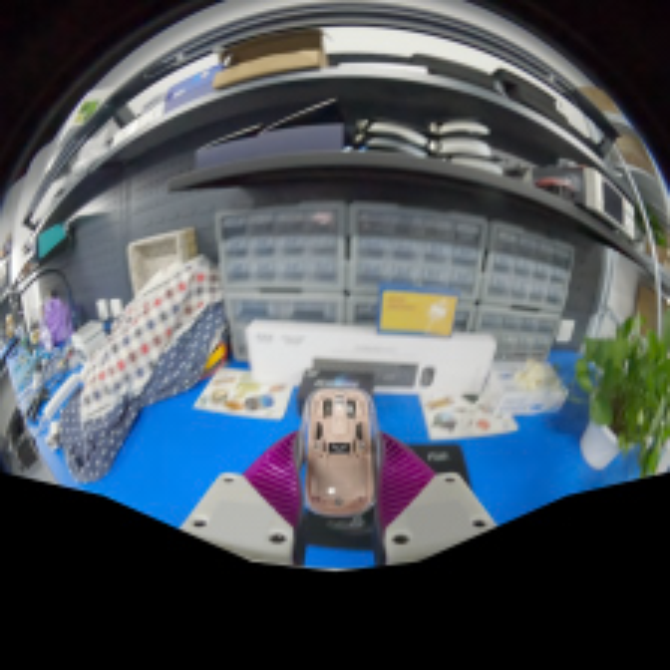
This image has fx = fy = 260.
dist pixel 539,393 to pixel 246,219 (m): 0.747
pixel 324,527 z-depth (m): 0.291
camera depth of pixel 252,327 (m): 0.542
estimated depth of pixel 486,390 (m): 0.528
